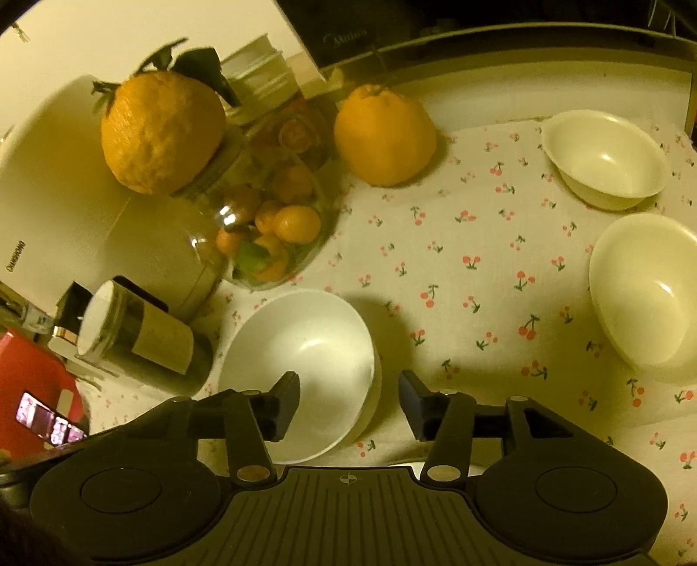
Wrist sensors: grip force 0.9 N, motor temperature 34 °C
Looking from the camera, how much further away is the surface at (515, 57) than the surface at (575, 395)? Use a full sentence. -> The surface at (515, 57) is farther from the camera than the surface at (575, 395) by 7.3 cm.
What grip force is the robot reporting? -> The grip force is 0.9 N.
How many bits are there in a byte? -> Eight bits
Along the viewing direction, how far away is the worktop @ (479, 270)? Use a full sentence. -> The camera is separated from the worktop @ (479, 270) by 22.6 cm.
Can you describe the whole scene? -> The view looks down on a table covered with a light cloth that has a small red and green print. Pale bowls sit in the middle and on the right, while citrus fruit, a clear jar and a dark container with a light lid are towards the left. A black two-fingered gripper fills the bottom of the view.
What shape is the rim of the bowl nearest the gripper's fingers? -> Its rim is round.
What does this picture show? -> A black robot gripper is over a table with pale bowls, orange citrus fruit and a clear jar on a patterned cloth.
